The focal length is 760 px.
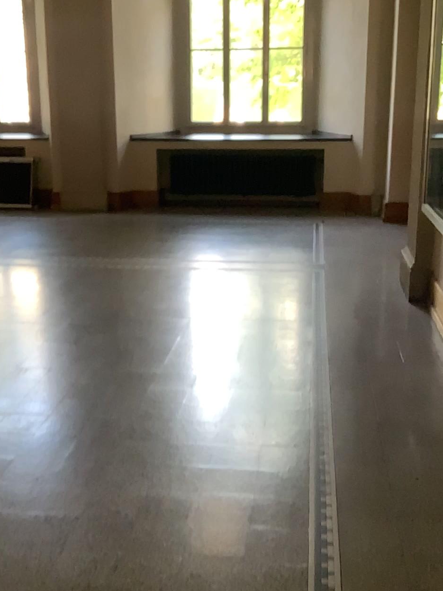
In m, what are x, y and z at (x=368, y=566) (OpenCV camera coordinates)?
(0.45, 0.84, 2.42)

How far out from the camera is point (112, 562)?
8.02ft

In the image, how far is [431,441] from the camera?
10.6 feet

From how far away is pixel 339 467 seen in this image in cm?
303

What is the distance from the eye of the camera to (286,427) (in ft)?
11.1

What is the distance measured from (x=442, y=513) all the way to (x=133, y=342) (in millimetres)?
2203

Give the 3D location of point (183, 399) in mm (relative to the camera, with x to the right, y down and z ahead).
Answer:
(-182, 493, 3662)

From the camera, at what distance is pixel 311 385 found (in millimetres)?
3840

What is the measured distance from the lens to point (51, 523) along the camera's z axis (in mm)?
2662

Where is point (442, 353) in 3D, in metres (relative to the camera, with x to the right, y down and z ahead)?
(1.23, 0.32, 4.29)

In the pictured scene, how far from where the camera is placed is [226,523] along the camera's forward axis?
2.65 meters

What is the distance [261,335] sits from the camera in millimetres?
4533

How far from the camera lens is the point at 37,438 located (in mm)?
3273
